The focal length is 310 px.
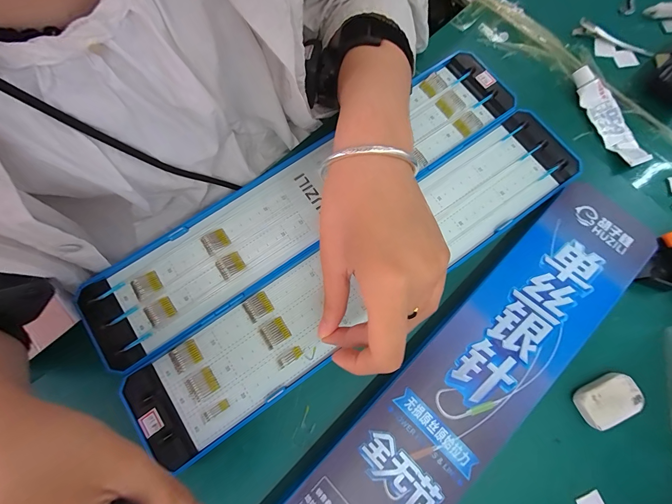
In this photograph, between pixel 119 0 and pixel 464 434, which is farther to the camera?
pixel 464 434

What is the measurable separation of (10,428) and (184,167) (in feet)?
0.635

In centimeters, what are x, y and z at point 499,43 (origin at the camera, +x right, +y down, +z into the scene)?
(18.3, -23.3, 34.7)

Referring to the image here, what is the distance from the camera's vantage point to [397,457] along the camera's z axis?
0.224m

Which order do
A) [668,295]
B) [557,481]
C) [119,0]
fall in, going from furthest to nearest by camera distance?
1. [668,295]
2. [557,481]
3. [119,0]

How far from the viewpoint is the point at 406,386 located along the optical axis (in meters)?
0.237

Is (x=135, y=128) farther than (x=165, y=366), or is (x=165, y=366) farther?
(x=165, y=366)

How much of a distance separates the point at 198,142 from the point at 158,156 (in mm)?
31

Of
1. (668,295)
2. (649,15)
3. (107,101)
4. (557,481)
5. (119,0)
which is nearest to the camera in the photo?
(119,0)

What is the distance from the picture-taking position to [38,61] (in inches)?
6.82

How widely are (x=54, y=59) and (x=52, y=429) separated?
0.647 feet

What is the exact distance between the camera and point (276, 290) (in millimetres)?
279

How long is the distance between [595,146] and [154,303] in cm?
45.1

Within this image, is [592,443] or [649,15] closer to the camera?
[592,443]

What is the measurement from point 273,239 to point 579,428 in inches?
12.03

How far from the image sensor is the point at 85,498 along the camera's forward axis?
0.147 m

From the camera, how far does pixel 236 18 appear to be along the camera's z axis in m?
0.209

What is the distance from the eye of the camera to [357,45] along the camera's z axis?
0.791 feet

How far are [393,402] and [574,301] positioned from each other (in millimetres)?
170

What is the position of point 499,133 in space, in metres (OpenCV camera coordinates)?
(0.165, -0.119, 0.312)

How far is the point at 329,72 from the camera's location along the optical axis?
264 millimetres

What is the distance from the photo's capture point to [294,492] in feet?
0.733

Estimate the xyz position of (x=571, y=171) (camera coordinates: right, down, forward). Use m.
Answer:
(0.224, -0.076, 0.293)
